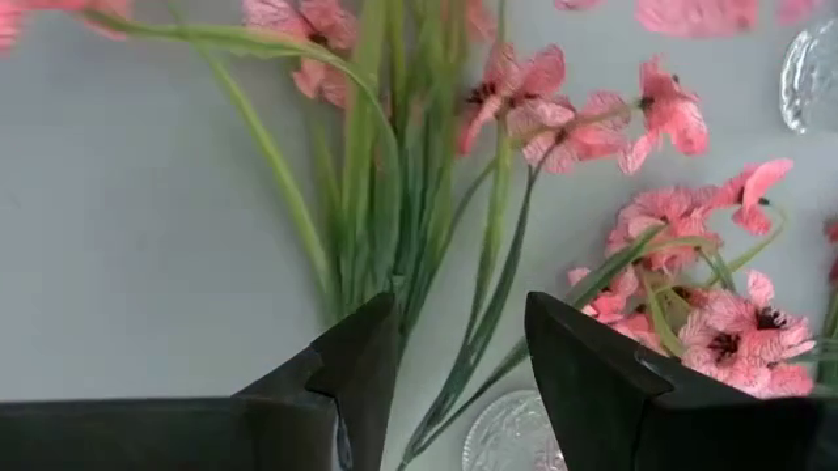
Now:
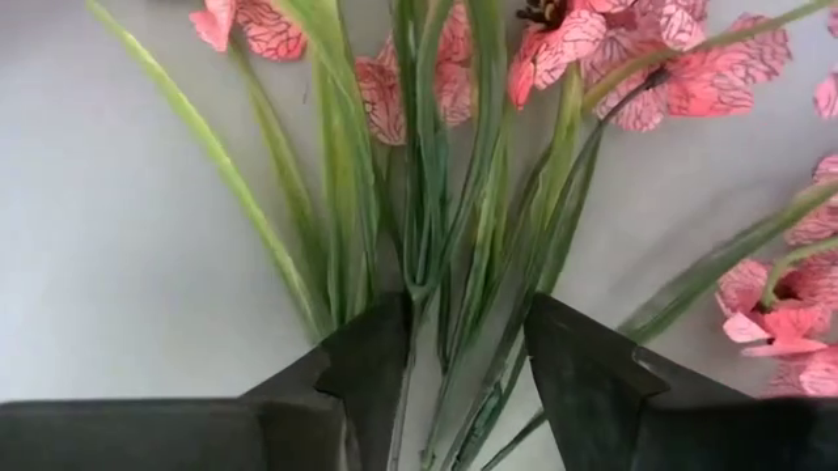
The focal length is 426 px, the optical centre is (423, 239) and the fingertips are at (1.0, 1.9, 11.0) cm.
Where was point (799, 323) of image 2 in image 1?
[611, 305]
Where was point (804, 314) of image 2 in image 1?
[613, 300]
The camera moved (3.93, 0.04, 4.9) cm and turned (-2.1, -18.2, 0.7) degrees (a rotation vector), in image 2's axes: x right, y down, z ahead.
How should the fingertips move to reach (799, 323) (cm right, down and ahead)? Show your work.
Match in image 1: (611, 305)
Lens distortion: small
Corrected for the turn = (611, 305) rotated by (2.1, 18.2, -0.7) degrees = (806, 299)
Disparity in y = 299 - 323 = -24 px
Pixels from centre = 299 - 239 = 60 px
Depth = (focal length * move down - pixels from centre * move ahead) / disparity = (426 * 0.04 - 60 * 4.9) / (-24) = (17.04 - 294) / (-24) = -276.96 / (-24) = 11.5 cm
Right of the camera: about 10.3 cm
Down from the camera: about 2.3 cm
Offset = (right, down, depth) - fingertips = (10.3, 2.3, 11.5) - (1.0, 1.9, 11.0) = (9.3, 0.4, 0.5) cm
Between the fingers? no
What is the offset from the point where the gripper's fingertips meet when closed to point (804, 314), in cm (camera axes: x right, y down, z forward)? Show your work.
Match in image 1: (613, 300)
Lens distortion: small
Corrected for the turn = (613, 300) rotated by (2.1, 18.2, -0.7) degrees = (809, 293)
Disparity in y = 293 - 314 = -21 px
Pixels from centre = 293 - 239 = 54 px
Depth = (focal length * move down - pixels from centre * move ahead) / disparity = (426 * 0.04 - 54 * 4.9) / (-21) = (17.04 - 264.6) / (-21) = -247.56 / (-21) = 11.8 cm
Right of the camera = (x - centre x) * depth / focal length = (804 - 423) * 11.8 / 426 = 10.6 cm
Down from the camera = (y - centre y) * depth / focal length = (314 - 239) * 11.8 / 426 = 2.1 cm
Offset = (right, down, depth) - fingertips = (10.6, 2.1, 11.8) - (1.0, 1.9, 11.0) = (9.6, 0.2, 0.8) cm
Between the fingers? no
